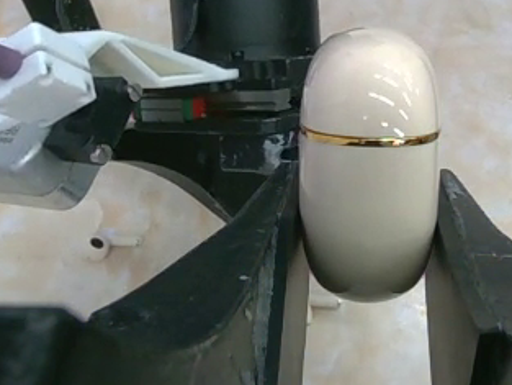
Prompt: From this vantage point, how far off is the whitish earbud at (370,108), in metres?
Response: 0.101 metres

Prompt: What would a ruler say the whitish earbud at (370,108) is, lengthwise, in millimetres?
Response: 41 millimetres

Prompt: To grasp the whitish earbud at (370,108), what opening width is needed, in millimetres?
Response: 20 millimetres

